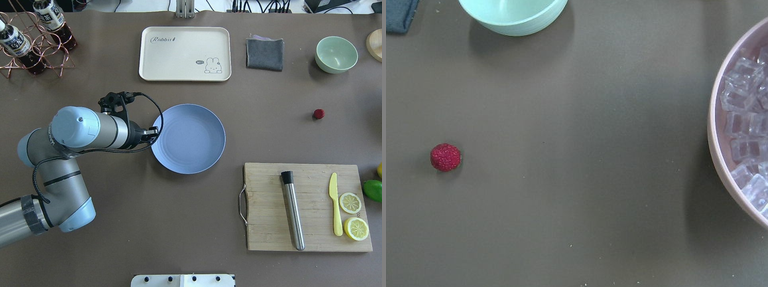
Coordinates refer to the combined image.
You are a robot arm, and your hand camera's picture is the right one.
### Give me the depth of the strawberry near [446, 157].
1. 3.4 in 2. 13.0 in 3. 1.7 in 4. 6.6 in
2. 13.0 in

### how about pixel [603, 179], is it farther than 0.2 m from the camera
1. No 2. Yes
2. Yes

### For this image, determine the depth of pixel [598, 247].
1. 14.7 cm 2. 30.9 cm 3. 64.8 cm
2. 30.9 cm

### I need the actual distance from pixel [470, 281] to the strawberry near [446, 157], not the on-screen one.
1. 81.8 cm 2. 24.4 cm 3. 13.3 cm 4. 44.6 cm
3. 13.3 cm

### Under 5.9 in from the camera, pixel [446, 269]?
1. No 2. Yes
1. No

